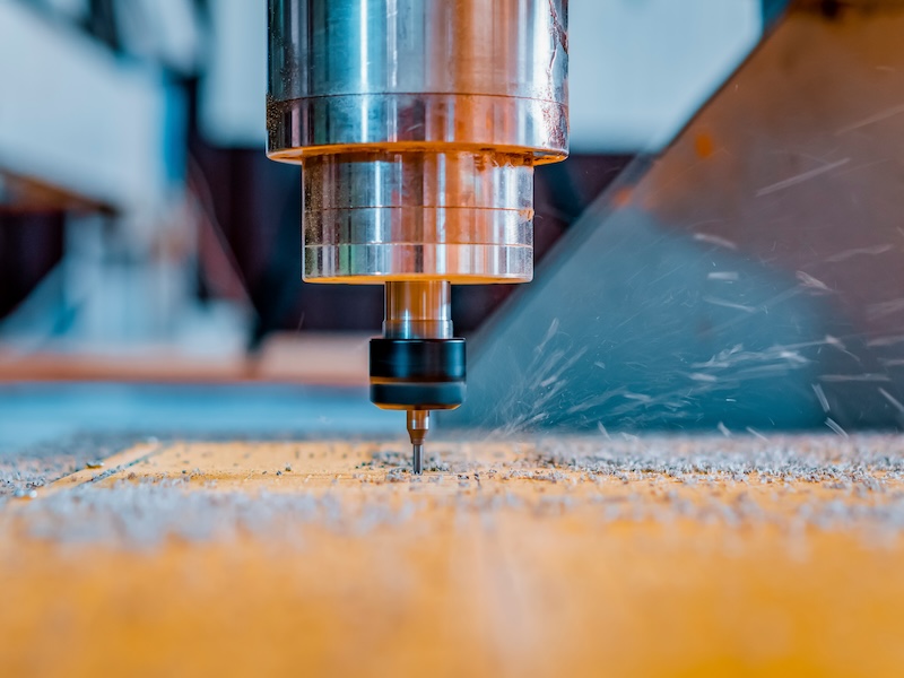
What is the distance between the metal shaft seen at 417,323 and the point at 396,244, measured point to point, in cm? 3.1 centimetres.
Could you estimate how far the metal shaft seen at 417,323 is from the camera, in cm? 58.1 centimetres.
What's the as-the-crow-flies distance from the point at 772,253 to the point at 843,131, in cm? 6.6 centimetres.
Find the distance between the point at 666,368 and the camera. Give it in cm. 68.4 centimetres.
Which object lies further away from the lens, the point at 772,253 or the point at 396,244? The point at 772,253.
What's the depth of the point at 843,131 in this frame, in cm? 72.6 centimetres.
